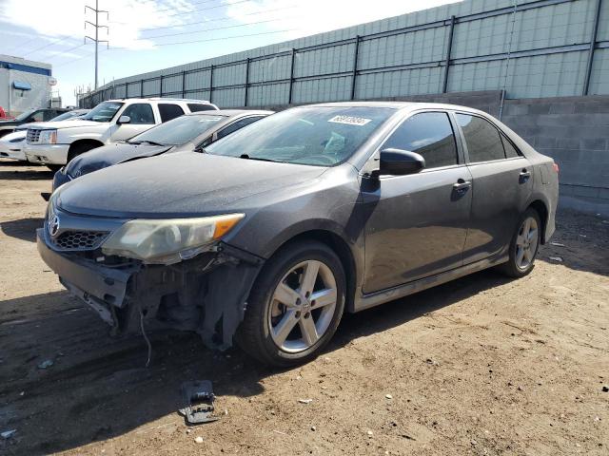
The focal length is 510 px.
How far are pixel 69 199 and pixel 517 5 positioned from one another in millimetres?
11220

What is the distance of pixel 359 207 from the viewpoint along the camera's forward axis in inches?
129

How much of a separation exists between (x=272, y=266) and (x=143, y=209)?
76 cm

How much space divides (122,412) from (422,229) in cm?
231

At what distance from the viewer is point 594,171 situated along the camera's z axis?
9242mm

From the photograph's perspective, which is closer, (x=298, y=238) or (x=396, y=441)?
(x=396, y=441)

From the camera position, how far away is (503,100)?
10672 millimetres

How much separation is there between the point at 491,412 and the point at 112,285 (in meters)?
2.11

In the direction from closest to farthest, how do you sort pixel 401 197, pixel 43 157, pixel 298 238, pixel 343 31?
pixel 298 238
pixel 401 197
pixel 43 157
pixel 343 31

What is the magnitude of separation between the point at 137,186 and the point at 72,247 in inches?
19.7

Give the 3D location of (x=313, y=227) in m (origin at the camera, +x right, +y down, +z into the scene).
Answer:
(0.05, 0.00, 3.01)

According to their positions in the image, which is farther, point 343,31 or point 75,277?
point 343,31

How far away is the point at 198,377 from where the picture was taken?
117 inches

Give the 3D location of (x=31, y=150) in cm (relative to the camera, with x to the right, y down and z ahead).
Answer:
(-581, -165, 1093)

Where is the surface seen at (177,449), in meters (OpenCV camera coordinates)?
(-0.58, 1.01, 2.34)

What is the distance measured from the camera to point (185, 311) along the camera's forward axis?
2779 millimetres

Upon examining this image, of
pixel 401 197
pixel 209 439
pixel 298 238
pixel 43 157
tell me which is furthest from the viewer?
pixel 43 157

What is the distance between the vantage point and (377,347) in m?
3.50

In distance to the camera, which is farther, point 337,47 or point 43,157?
point 337,47

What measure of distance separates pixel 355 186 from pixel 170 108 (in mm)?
8054

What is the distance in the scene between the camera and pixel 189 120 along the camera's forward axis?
24.1ft

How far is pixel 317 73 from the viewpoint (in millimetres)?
17328

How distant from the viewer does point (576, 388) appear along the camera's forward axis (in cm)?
311
